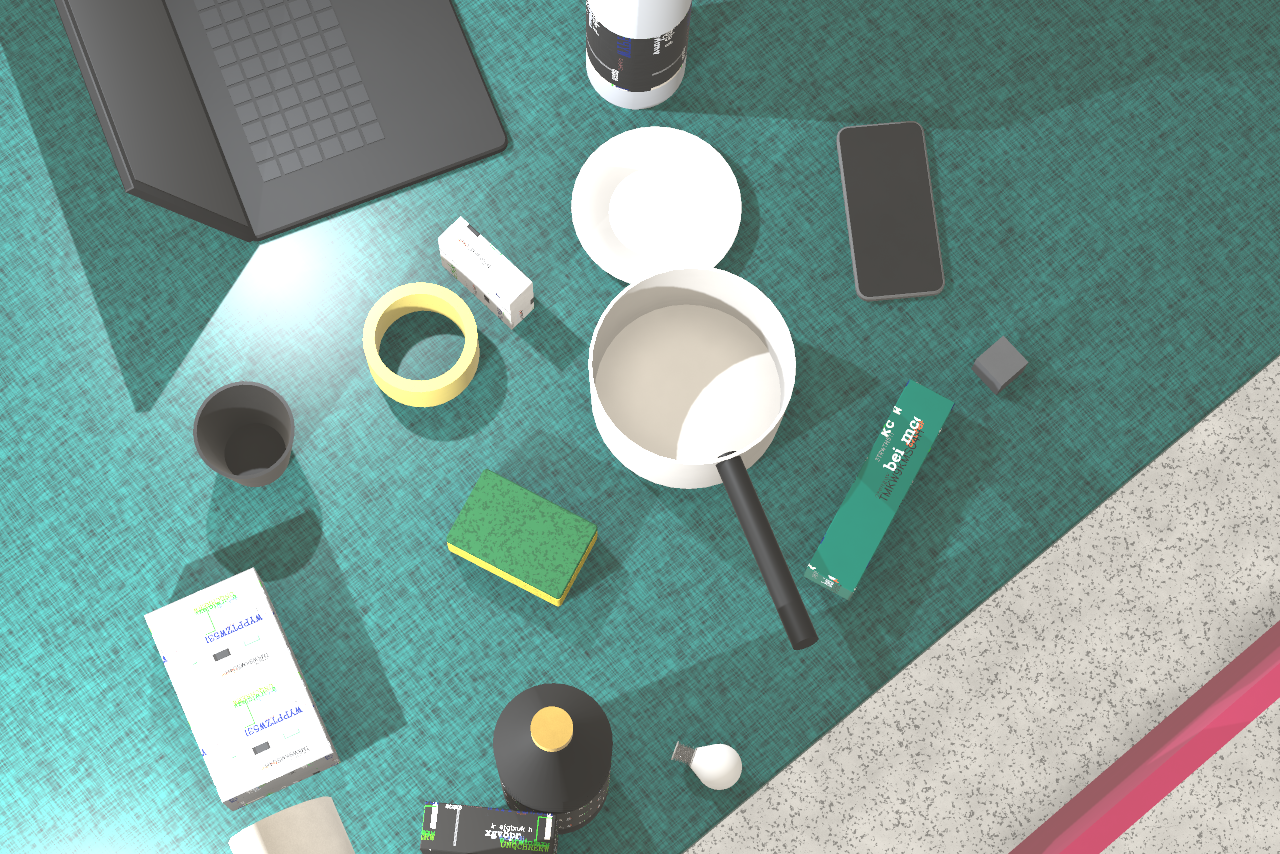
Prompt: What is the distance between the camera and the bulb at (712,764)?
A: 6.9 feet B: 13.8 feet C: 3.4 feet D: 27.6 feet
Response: A: 6.9 feet

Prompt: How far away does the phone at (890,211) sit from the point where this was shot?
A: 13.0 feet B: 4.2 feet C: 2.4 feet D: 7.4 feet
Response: D: 7.4 feet

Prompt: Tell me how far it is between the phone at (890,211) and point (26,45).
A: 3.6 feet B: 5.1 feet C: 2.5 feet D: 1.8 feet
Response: C: 2.5 feet

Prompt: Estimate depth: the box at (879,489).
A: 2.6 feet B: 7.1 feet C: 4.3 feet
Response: B: 7.1 feet

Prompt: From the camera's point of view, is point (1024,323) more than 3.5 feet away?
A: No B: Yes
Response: B: Yes

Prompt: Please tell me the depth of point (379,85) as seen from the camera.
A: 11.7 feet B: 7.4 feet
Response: B: 7.4 feet

